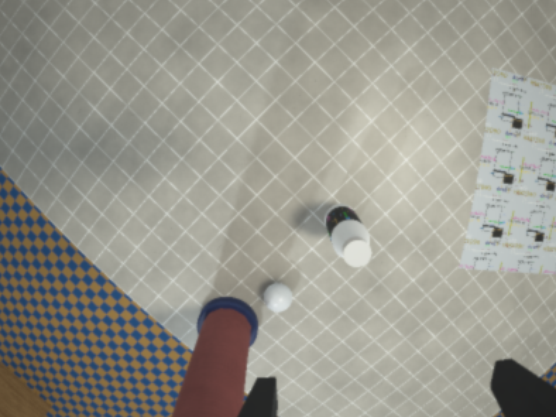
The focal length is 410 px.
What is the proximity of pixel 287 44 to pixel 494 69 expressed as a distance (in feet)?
0.952

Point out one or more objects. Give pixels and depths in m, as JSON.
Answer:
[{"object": "bottle", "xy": [347, 235], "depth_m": 0.443}, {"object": "ball", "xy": [278, 297], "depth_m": 0.546}]

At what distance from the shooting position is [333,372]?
618mm

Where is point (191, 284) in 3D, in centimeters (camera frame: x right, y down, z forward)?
(-12.6, 11.0, 58.5)

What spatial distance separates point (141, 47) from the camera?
1.662 ft

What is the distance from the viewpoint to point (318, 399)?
2.072 feet

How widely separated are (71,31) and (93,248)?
31.6cm

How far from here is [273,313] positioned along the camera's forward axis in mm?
593

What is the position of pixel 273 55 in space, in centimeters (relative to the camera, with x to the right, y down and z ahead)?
(-0.7, -19.6, 50.9)

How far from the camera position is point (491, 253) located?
0.567m

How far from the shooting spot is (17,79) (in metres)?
0.515

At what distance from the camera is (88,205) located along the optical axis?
22.00 inches

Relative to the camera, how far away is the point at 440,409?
638 mm
